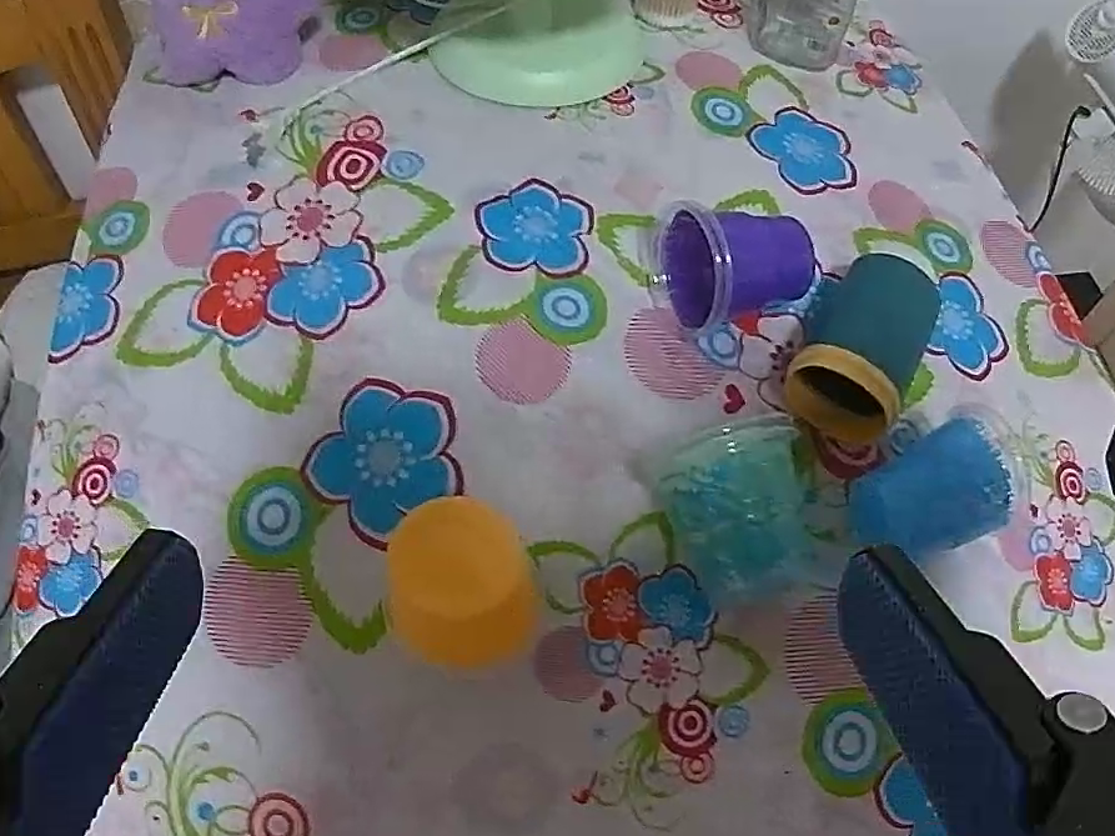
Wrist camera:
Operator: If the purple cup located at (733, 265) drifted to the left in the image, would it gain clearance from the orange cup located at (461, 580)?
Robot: no
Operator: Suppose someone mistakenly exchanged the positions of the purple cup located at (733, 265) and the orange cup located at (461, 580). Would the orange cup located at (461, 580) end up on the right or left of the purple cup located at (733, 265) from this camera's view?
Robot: right
